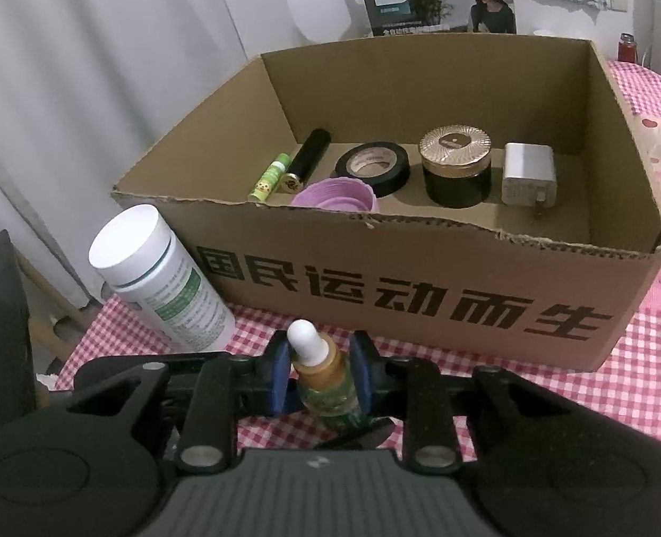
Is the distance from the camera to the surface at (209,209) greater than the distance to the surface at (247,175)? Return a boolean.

false

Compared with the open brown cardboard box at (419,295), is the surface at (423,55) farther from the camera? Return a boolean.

true

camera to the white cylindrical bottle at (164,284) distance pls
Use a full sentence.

Judging by eye, the white cylindrical bottle at (164,284) is 216 mm from the camera.

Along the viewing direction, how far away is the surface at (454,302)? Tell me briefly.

The surface at (454,302) is at a depth of 184 mm.

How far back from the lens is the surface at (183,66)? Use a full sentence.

The surface at (183,66) appears at a camera distance of 1205 mm.

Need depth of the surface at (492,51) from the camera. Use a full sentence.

Relative to the camera, the surface at (492,51) sits at a depth of 264 mm.

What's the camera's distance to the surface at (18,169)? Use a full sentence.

Seen from the camera, the surface at (18,169) lies at a depth of 846 mm.

